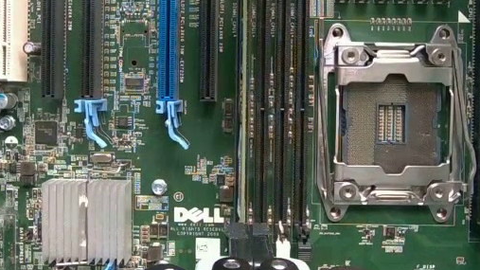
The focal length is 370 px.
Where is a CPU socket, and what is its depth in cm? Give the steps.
Position in the image: (386, 95)
Opposite edges: (390, 44), (390, 205)
Size in the image = 205 − 44 = 161 px
True size ≈ 8.5 cm
Depth = focal length × true size ÷ size in the image = 370 × 8.5 ÷ 161 = 19.5 cm
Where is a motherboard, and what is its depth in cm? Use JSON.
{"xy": [214, 48], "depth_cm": 19.6}
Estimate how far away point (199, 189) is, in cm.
20.2
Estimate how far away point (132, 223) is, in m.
0.202
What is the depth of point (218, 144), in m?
0.201
